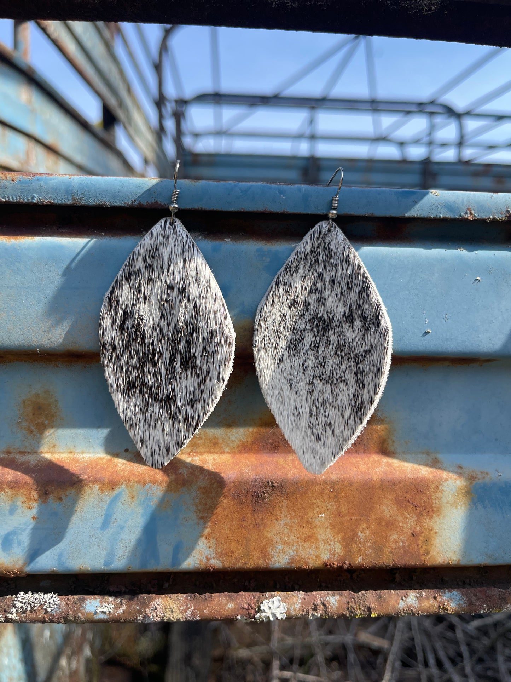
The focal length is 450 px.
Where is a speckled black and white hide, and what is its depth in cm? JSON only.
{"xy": [323, 347], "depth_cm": 13.9}
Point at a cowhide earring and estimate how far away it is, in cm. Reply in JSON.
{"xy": [165, 341], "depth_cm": 13.7}
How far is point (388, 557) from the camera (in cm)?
14.3
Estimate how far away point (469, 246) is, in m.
0.145
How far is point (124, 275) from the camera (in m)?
0.136
